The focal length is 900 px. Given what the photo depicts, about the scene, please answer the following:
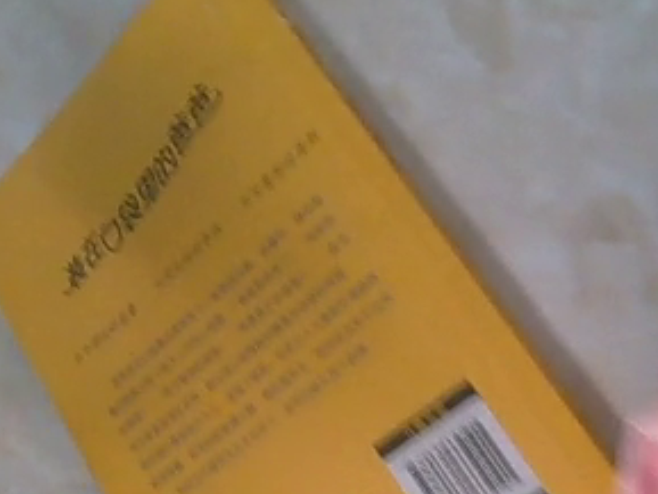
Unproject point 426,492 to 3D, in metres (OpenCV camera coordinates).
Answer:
(0.027, 0.069, 0.249)

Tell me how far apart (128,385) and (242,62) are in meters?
0.109

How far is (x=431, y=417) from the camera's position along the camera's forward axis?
0.248 meters

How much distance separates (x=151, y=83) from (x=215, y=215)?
1.95 inches

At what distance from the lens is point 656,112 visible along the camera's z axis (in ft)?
0.781

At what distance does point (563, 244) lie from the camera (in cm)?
24.6

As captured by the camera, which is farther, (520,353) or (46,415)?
(46,415)

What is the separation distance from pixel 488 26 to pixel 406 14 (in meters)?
0.025

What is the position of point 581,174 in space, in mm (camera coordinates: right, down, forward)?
(65, -18, 245)

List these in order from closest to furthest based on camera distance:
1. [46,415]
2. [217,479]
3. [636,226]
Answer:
[636,226]
[217,479]
[46,415]

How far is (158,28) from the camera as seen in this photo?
0.961ft

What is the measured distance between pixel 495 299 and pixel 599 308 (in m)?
0.026

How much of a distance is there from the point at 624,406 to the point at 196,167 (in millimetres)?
143

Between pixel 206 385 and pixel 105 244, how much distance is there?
2.38 inches

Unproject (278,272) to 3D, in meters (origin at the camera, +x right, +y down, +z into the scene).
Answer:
(-0.015, 0.008, 0.268)

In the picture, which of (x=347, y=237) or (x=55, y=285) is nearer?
(x=347, y=237)

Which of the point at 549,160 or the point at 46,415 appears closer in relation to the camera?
the point at 549,160

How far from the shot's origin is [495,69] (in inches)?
10.12

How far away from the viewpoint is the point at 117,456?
0.949 feet

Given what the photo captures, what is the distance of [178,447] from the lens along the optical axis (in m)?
0.280

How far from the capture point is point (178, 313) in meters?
0.283

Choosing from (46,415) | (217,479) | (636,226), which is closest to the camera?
(636,226)

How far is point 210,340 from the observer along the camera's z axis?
0.277 metres
